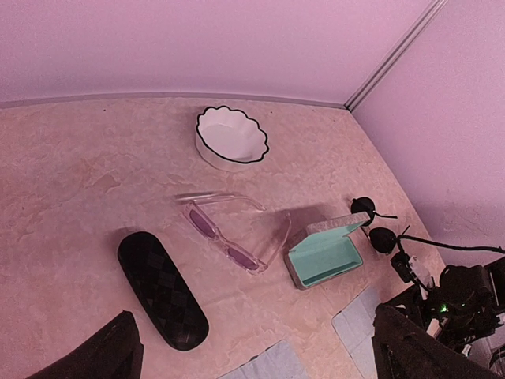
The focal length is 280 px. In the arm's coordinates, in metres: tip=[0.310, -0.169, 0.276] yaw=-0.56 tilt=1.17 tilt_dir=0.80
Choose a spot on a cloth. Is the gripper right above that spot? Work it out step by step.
Cloth: pixel (278, 362)
Going straight down, the gripper lands at: (161, 355)
Gap right in the picture ≈ 0.163 m
Gap up in the picture ≈ -0.002 m
Picture right, in the arm's axes = (cos(yaw), sin(yaw)) = (cos(-0.56), sin(-0.56)) = (0.847, -0.531)
Picture up, in the arm's axes = (-sin(yaw), cos(yaw)) = (0.531, 0.847)
Move = gap right * picture right + gap up * picture up = 0.163 * (0.847, -0.531) + (-0.002) * (0.531, 0.847) = (0.137, -0.088) m
Target = tip + move = (0.310, -0.169) + (0.137, -0.088) = (0.447, -0.257) m
Distance to move = sqrt(0.137^2 + (-0.088)^2) = 0.163 m
Lined up (within 0.02 m)? 0.163 >= 0.02, so no
